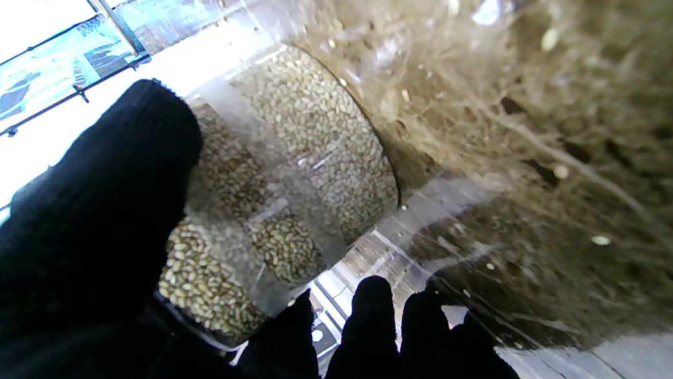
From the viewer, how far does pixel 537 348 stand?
0.373ft

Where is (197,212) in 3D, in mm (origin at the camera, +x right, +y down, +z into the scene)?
(-36, 6, 91)

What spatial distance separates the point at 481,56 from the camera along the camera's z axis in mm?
60

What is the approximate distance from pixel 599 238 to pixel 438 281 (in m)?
0.086

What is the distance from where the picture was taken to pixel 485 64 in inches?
2.40

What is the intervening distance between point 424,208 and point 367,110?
0.037 meters

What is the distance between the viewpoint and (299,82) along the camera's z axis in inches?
4.17

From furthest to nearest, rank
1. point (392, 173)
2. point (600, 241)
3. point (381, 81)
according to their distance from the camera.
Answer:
point (392, 173), point (381, 81), point (600, 241)

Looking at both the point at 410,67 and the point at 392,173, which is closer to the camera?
the point at 410,67

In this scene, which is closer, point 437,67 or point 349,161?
point 437,67

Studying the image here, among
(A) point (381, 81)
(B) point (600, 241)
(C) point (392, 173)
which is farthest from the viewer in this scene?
(C) point (392, 173)

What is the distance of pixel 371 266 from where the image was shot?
8.79 inches

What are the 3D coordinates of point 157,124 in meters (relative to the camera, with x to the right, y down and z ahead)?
(-0.037, -0.014, 0.073)

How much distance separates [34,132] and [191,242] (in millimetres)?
2339

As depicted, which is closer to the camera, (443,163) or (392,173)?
(443,163)

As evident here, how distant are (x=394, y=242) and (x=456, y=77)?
0.333 ft

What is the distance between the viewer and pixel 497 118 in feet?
0.217

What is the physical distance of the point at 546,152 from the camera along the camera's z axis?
62 mm

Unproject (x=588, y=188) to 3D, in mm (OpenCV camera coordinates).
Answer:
(44, 0, 60)

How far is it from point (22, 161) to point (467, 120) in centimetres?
240.8

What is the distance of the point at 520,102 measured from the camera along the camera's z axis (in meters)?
0.060

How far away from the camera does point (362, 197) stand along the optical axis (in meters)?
0.111
